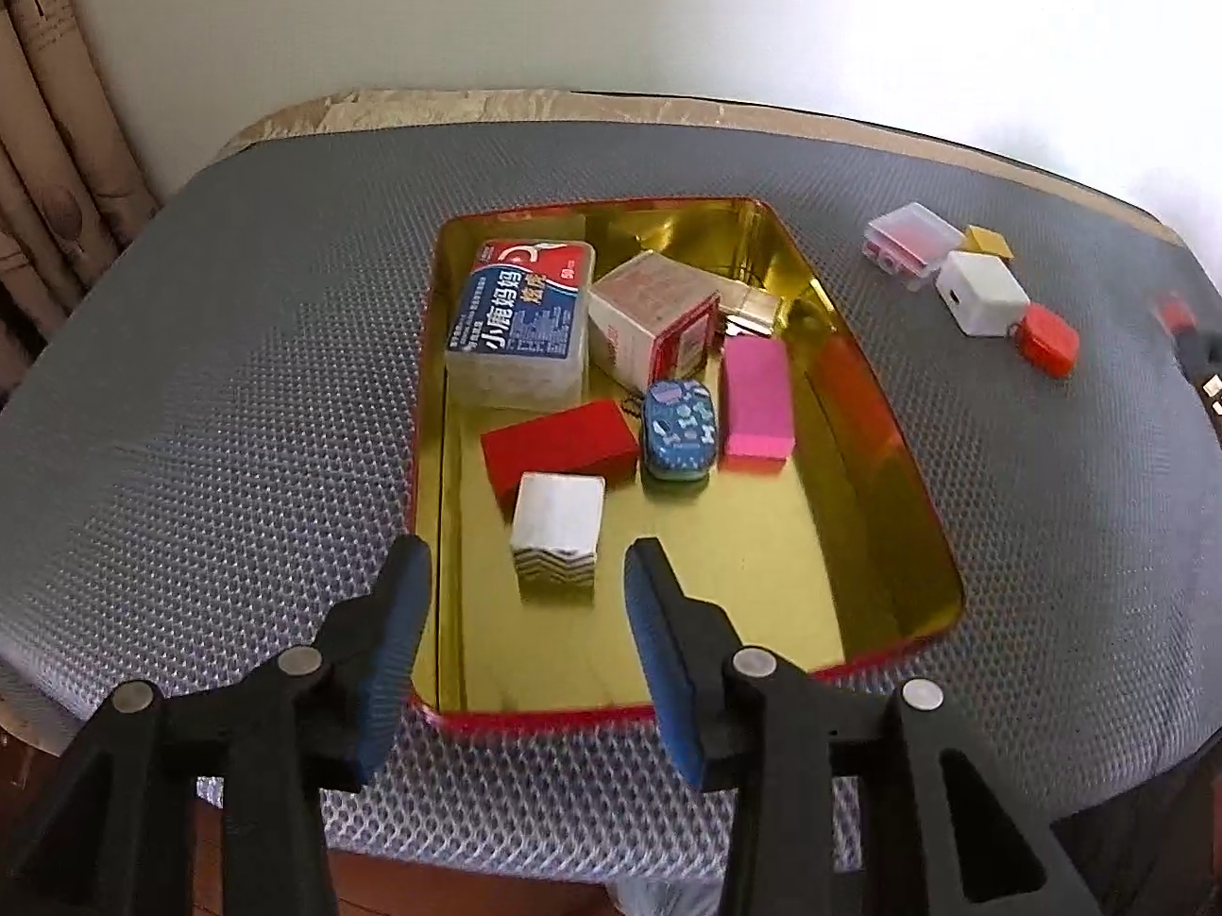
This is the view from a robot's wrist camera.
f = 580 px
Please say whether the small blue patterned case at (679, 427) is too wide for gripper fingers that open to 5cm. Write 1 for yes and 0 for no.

0

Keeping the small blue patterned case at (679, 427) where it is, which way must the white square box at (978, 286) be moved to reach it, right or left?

left

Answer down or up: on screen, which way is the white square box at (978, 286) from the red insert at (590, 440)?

up

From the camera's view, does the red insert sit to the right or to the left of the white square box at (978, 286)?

left

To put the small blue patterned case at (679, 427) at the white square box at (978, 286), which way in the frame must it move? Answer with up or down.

up

